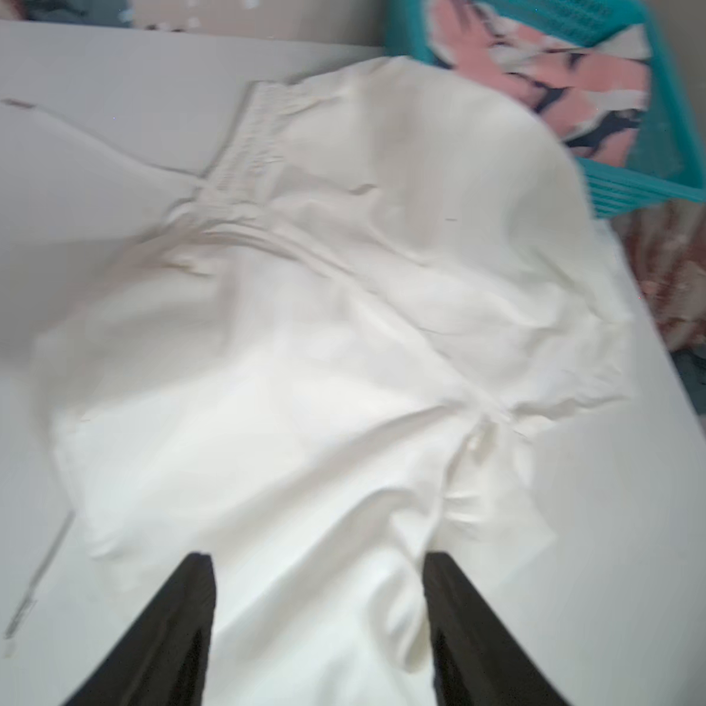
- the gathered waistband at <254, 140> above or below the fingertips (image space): above
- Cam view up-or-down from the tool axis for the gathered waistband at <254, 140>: up
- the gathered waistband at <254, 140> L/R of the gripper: left
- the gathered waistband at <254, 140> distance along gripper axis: 0.34 metres
